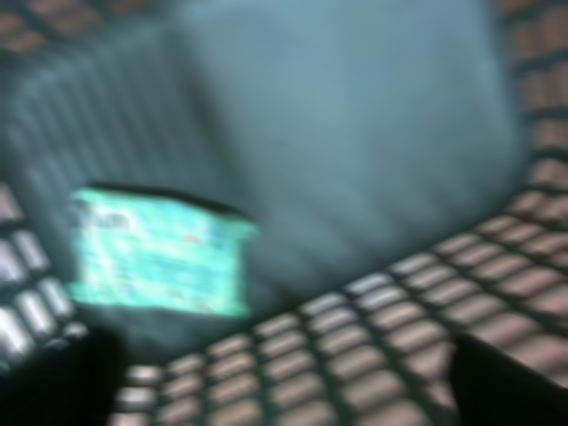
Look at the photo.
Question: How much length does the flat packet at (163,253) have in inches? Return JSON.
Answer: {"value_in": 4.3}

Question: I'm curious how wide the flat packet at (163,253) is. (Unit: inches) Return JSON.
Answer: {"value_in": 3.0}

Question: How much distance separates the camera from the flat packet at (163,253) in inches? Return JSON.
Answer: {"value_in": 10.2}

